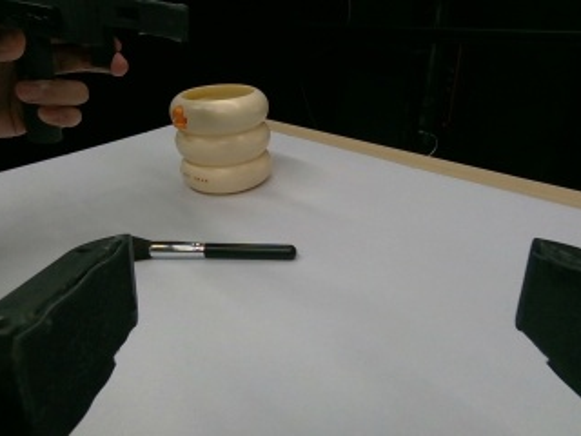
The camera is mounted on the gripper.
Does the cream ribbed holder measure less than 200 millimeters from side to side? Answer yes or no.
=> Yes.
